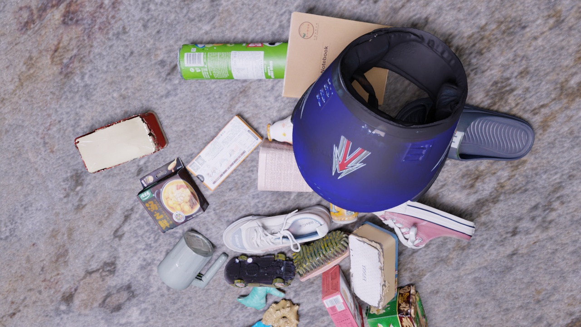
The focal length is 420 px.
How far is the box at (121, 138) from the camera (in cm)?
86.3
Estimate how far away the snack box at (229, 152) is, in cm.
85.8
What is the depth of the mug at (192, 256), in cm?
92.9
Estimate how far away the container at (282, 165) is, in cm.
83.2
